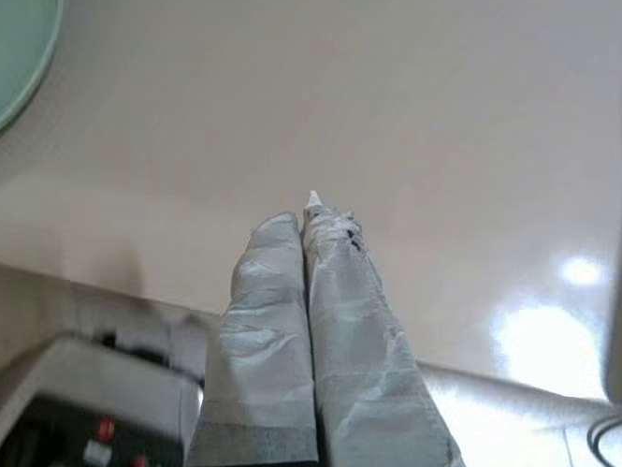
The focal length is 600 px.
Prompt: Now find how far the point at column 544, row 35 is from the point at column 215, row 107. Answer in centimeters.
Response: Best guess: 17.4 cm.

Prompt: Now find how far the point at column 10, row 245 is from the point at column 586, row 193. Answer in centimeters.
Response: Best guess: 29.4 cm.

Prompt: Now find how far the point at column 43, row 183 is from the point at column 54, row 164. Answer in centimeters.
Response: Best guess: 1.2 cm.

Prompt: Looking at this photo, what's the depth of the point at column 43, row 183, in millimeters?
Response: The camera is 311 mm from the point at column 43, row 183.

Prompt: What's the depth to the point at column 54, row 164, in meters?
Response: Estimated at 0.313 m.

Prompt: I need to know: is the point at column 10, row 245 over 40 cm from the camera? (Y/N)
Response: N.

